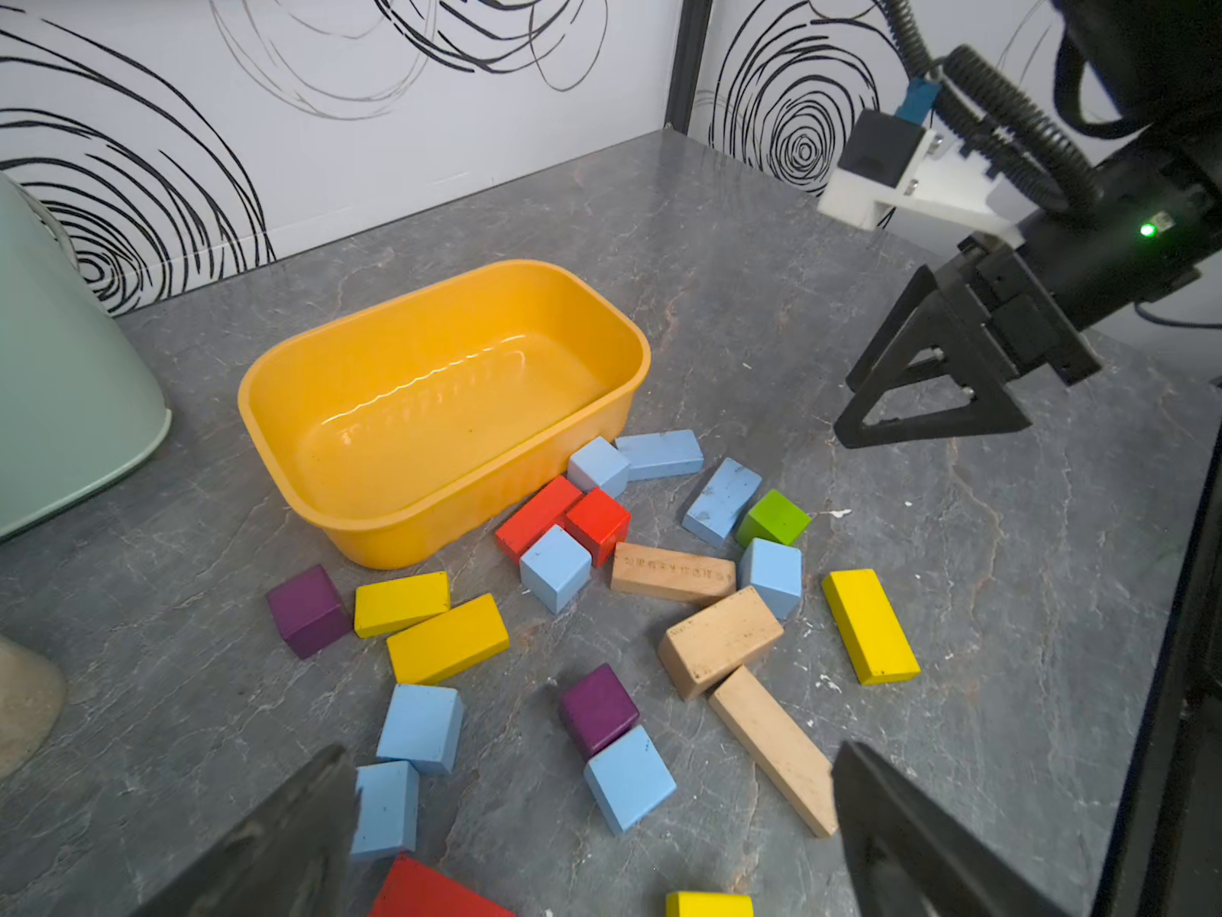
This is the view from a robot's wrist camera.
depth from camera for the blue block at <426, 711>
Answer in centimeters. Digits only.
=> 24.0
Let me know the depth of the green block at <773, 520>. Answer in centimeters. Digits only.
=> 31.6
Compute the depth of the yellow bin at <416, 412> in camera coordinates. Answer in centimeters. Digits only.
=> 38.7
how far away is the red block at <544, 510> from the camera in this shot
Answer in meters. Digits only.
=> 0.330
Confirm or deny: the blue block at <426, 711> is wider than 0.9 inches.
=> Yep.
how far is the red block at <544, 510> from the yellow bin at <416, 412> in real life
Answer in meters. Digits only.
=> 0.133
